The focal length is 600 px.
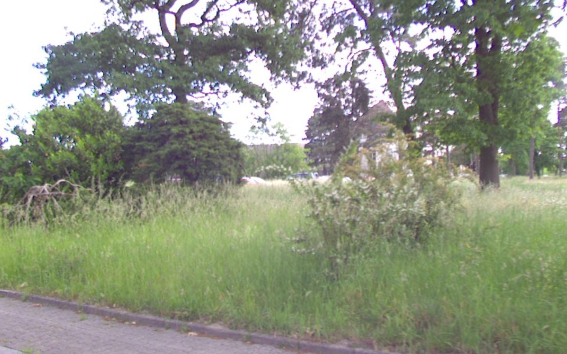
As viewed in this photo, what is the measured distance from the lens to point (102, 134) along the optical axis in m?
16.3

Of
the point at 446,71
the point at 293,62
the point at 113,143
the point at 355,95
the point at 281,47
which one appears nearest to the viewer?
the point at 113,143

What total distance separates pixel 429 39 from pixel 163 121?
2069cm

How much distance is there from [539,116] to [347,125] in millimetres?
10793

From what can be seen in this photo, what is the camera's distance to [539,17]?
6506 mm

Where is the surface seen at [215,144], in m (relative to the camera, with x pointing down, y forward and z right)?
(-0.84, 15.79, -1.82)

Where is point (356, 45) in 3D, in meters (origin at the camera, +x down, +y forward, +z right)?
(-7.50, 35.66, 4.27)

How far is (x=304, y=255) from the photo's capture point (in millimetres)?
7099

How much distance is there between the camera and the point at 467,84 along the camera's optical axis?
33196mm

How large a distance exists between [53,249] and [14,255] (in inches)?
24.6

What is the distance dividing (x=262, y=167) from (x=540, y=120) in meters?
31.4

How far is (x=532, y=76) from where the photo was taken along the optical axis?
30.9 meters

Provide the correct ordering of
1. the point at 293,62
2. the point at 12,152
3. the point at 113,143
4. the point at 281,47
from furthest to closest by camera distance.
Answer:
the point at 281,47 > the point at 293,62 > the point at 113,143 > the point at 12,152

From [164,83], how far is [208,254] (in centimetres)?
1225

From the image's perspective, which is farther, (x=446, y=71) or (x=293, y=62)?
(x=446, y=71)

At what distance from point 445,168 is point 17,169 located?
428 inches

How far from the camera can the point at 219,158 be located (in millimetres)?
15783

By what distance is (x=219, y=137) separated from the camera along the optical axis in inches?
636

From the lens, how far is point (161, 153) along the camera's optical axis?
15.3 metres

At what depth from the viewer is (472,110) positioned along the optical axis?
33786mm

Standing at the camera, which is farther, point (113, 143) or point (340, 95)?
point (340, 95)

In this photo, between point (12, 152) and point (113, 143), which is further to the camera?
point (113, 143)

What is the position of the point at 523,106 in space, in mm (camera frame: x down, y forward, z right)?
(-3502, 31261, 12056)
